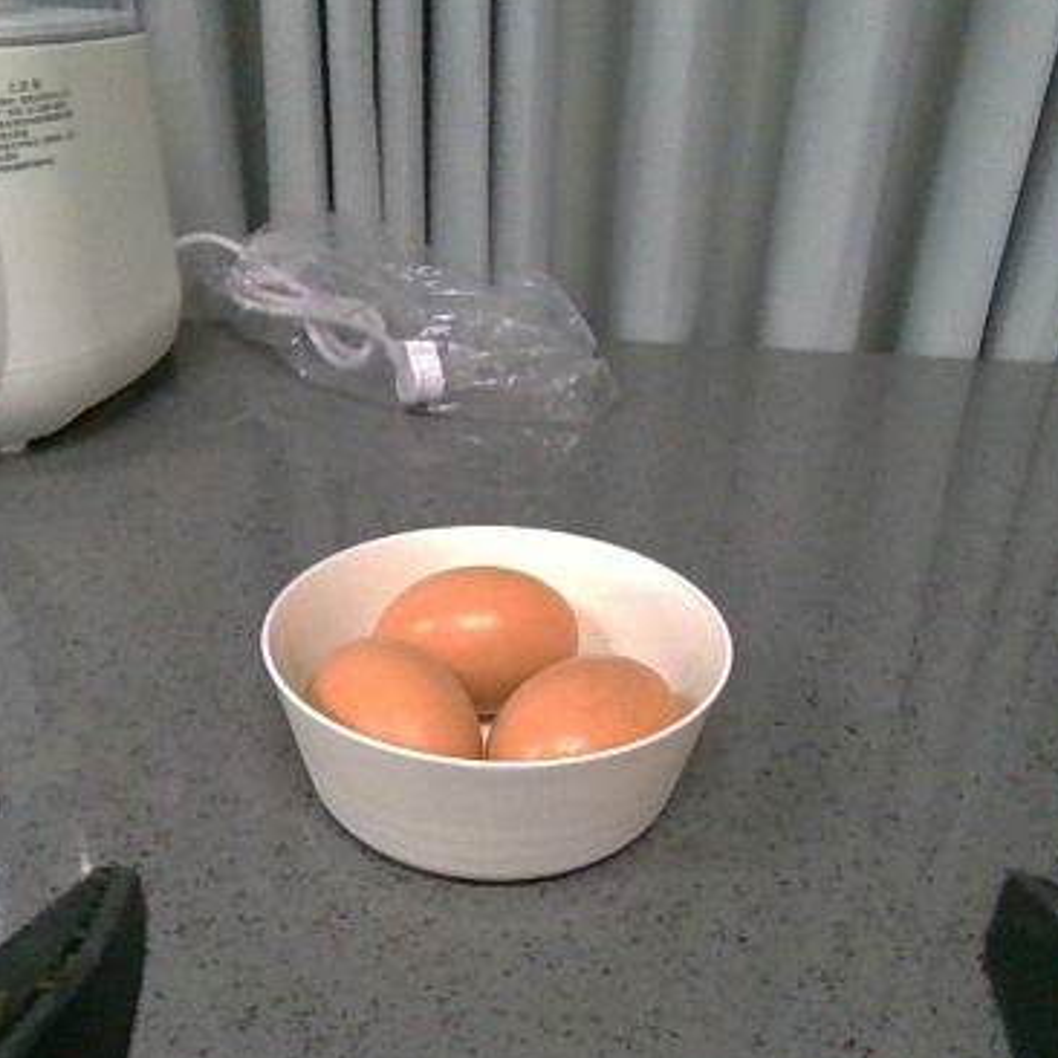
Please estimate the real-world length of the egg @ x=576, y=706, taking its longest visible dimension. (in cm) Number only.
4
